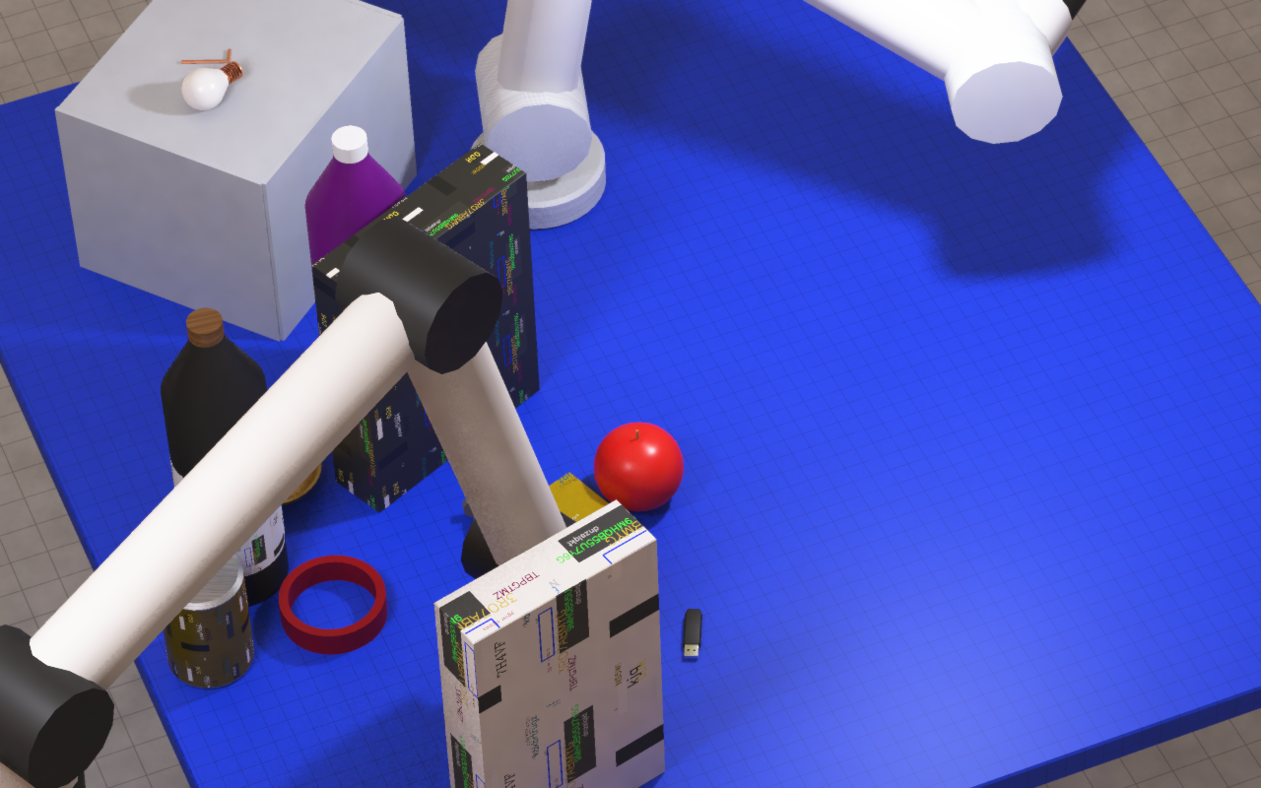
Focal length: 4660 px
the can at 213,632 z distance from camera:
390cm
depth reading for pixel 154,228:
421cm
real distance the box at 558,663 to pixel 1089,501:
61cm
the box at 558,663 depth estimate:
369cm
